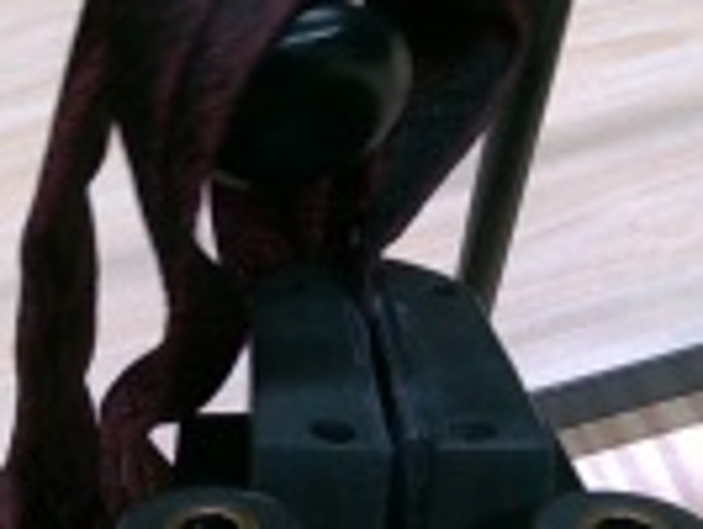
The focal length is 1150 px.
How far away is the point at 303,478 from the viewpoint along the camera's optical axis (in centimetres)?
8.3

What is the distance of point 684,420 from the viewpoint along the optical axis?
0.255 metres

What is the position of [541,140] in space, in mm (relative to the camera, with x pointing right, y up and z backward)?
(51, 33, -319)

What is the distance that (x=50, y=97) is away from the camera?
329mm

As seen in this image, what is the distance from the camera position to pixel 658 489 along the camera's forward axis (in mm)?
245

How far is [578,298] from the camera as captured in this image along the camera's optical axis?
287 mm

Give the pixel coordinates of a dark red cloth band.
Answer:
(214, 18)

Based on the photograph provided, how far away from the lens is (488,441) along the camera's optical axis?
8.4cm

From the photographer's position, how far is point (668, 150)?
1.041ft

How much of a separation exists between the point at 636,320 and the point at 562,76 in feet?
0.273

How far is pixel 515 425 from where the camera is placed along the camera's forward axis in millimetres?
87

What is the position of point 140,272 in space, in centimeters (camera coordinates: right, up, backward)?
(-5.4, -0.2, -29.2)

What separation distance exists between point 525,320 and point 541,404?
0.153ft
